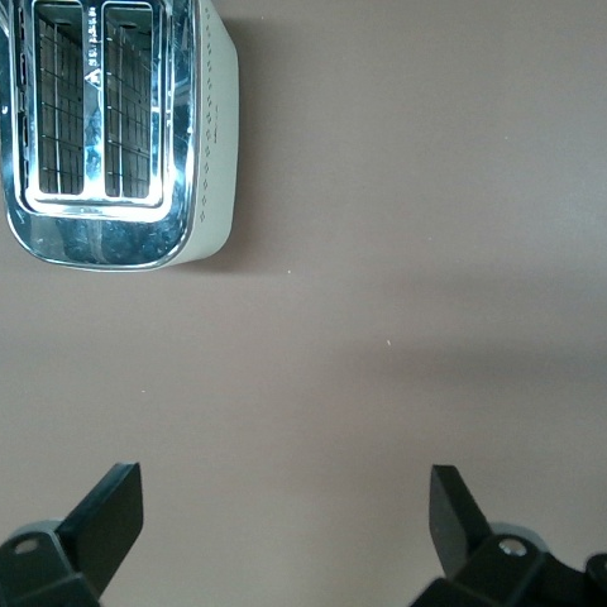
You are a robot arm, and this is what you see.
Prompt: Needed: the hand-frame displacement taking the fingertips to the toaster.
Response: Left: 14.9cm; up: 21.8cm; forward: 24.7cm.

